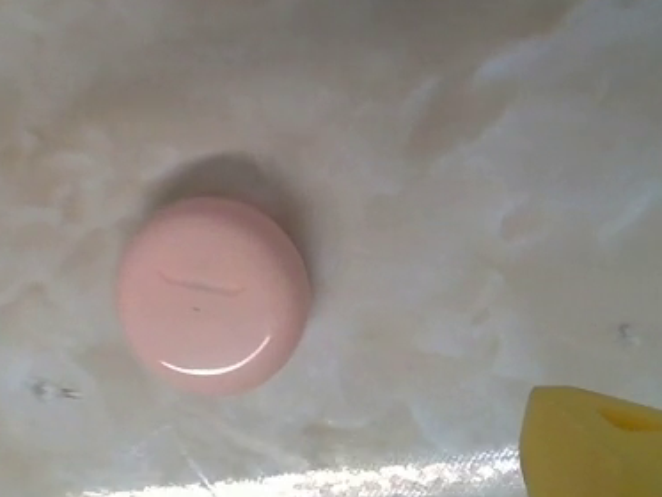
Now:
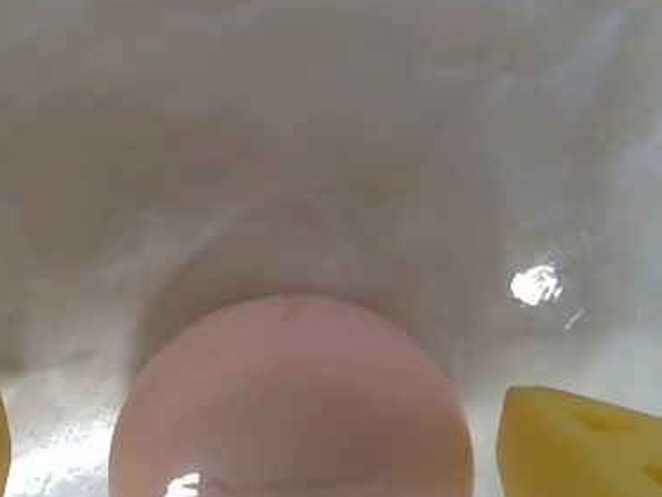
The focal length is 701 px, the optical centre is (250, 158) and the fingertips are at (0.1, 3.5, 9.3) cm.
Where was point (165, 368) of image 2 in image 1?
[150, 235]
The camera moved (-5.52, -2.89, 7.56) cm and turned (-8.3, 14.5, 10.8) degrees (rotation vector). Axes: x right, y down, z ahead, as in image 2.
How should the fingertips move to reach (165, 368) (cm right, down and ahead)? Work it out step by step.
Same point in image 1: (150, 235)
Lens distortion: small
With the camera's turn undone = (150, 235) rotated by (8.3, -14.5, -10.8) degrees = (-32, 171)
Disparity in x = -32 - 165 = -197 px
Pixels from centre = -32 - 250 = -282 px
Depth = (focal length * move right - pixels from centre * move ahead) / disparity = (701 * (-5.52) - (-282) * 7.56) / (-197) = (-3869.52 - (-2131.92)) / (-197) = -1737.6 / (-197) = 8.8 cm
Right of the camera = (x - centre x) * depth / focal length = (165 - 250) * 8.8 / 701 = -1.1 cm
Down from the camera = (y - centre y) * depth / focal length = (368 - 158) * 8.8 / 701 = 2.6 cm
From the fingertips = (right, down, depth) - fingertips = (-1.1, 2.6, 8.8) - (0.1, 3.5, 9.3) = (-1.2, -0.9, -0.5) cm
If I closed now, would that point be between the fingertips? maybe
